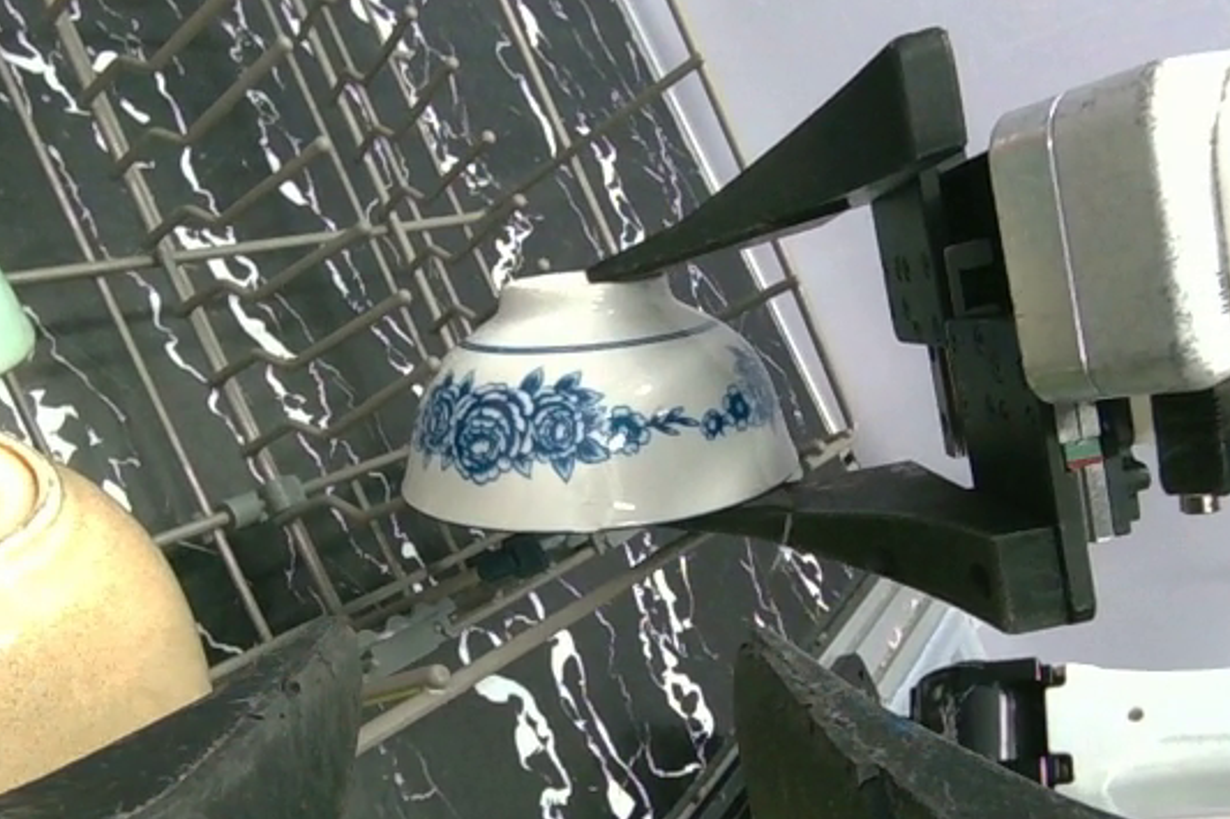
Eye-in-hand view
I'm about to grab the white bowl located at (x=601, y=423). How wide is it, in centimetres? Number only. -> 6.6
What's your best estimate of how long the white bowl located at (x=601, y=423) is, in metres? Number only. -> 0.097
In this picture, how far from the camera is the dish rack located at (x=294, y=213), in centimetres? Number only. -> 42.4
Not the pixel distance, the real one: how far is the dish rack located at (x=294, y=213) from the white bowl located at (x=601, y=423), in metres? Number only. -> 0.240
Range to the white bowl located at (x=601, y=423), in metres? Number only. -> 0.248
